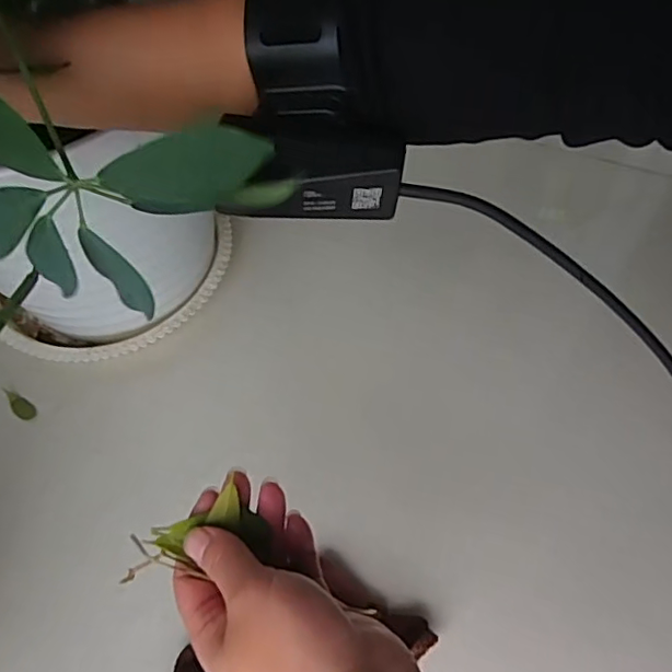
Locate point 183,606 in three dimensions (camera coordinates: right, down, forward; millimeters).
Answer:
(-65, 115, 265)

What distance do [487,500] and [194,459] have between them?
0.217m

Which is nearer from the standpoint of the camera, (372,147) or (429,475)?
(372,147)

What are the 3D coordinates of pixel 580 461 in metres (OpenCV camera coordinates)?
(0.178, 0.091, 0.443)

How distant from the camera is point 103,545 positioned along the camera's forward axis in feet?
1.409

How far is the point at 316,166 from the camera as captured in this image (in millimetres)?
223

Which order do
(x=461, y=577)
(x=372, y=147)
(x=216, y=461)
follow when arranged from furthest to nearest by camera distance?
(x=216, y=461)
(x=461, y=577)
(x=372, y=147)

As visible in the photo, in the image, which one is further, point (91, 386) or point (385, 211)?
point (91, 386)

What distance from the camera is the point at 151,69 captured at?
9.28 inches

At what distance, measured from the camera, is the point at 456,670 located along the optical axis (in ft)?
1.226

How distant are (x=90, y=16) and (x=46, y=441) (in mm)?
332

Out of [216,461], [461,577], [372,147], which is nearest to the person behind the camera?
[372,147]

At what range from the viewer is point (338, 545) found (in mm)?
424

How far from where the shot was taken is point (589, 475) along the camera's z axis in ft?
1.437

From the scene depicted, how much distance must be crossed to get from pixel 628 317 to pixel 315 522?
0.869 ft

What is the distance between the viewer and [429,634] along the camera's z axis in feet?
1.248

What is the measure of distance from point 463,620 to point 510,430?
0.450 ft

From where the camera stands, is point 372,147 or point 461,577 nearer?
point 372,147

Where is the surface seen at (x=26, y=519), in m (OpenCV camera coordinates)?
(-0.216, 0.128, 0.439)

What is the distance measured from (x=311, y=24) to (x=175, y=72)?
55 millimetres

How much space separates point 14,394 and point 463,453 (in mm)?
346

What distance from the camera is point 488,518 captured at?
1.430 ft

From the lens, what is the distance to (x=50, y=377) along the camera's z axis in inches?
19.22
